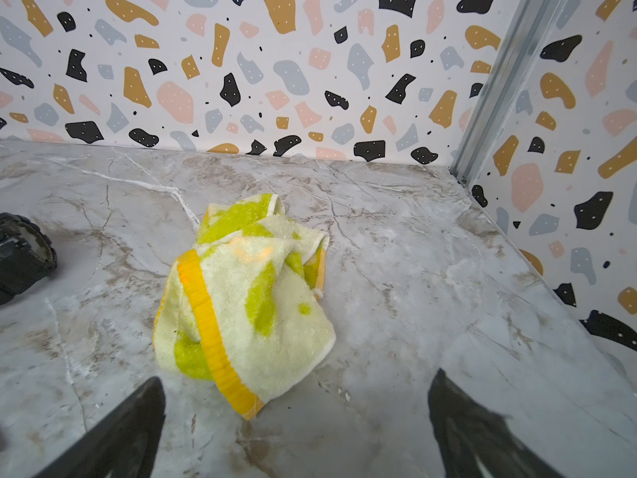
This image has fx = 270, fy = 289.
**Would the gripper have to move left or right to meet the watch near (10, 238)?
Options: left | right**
left

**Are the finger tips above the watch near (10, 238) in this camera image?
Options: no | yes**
no

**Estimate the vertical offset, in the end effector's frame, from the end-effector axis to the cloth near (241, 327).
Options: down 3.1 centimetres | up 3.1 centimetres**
down 3.1 centimetres

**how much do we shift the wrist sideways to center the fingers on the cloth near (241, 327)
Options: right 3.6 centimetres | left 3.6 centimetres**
left 3.6 centimetres

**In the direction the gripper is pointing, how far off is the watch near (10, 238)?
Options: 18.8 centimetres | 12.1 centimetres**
12.1 centimetres

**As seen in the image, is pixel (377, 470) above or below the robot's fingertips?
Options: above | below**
below

